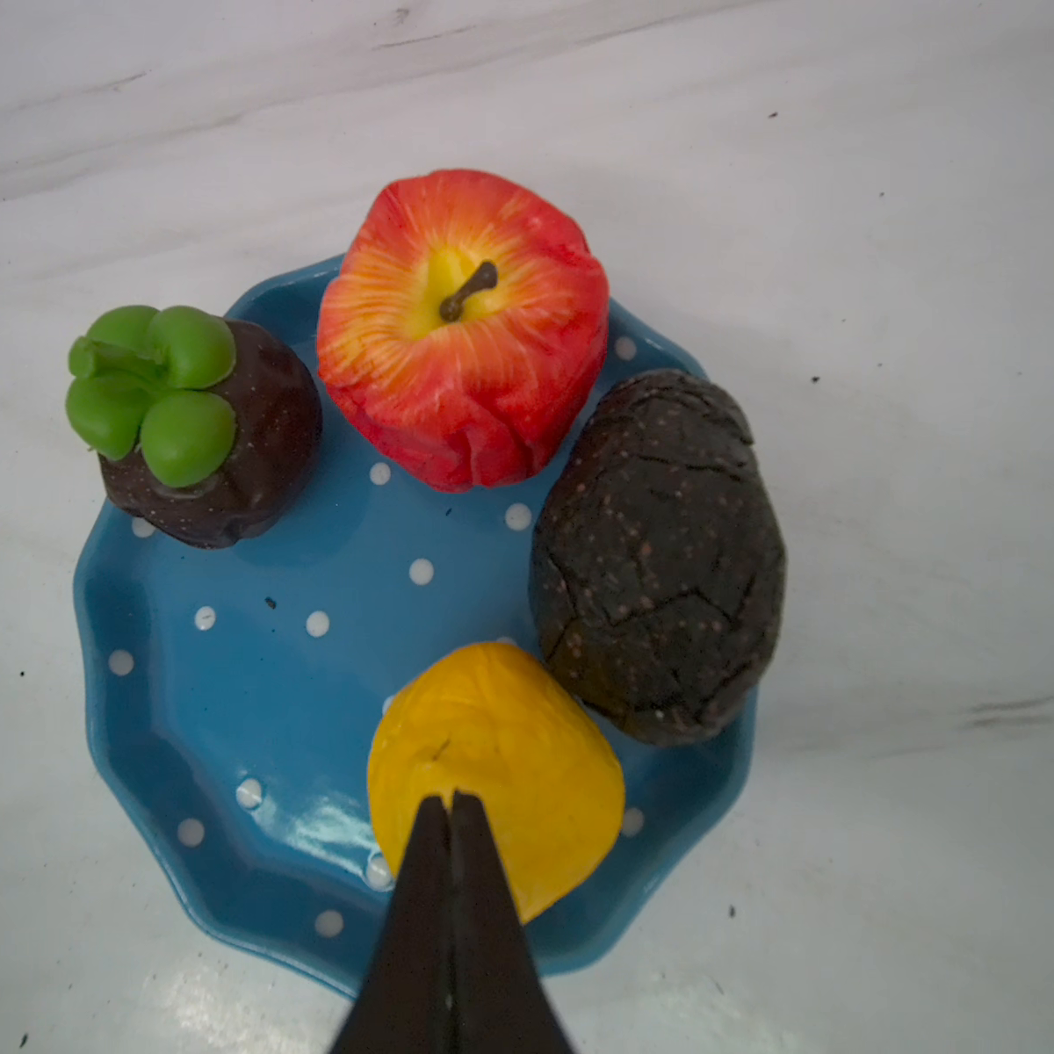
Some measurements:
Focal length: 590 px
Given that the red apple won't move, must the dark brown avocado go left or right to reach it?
Left.

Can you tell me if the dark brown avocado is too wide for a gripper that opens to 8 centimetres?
No.

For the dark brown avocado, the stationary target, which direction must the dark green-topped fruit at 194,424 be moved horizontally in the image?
Right.

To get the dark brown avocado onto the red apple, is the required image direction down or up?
Up.

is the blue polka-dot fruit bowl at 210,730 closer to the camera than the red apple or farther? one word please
Farther.

